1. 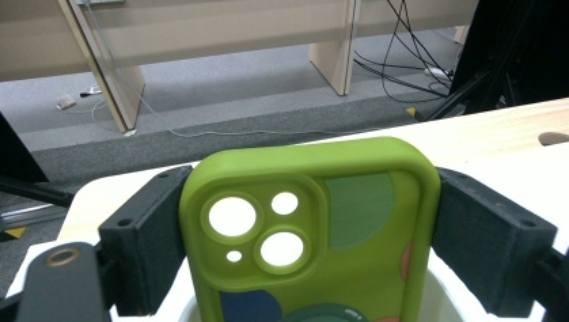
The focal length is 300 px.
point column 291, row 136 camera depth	1458 millimeters
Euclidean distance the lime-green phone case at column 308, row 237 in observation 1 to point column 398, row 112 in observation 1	1637 millimeters
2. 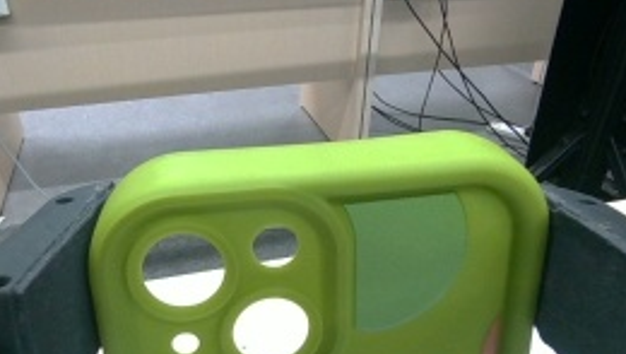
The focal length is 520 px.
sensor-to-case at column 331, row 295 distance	89 millimeters
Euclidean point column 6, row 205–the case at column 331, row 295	1789 millimeters
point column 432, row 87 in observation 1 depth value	1687 millimeters
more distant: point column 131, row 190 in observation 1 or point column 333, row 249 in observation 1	Point column 131, row 190 in observation 1
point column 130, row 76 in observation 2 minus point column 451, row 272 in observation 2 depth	1399 millimeters
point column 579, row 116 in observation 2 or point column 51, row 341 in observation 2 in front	Point column 51, row 341 in observation 2
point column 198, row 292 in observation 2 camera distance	379 millimeters
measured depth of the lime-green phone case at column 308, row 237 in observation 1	85 millimeters
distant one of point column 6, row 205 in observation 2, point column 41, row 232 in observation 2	Point column 6, row 205 in observation 2
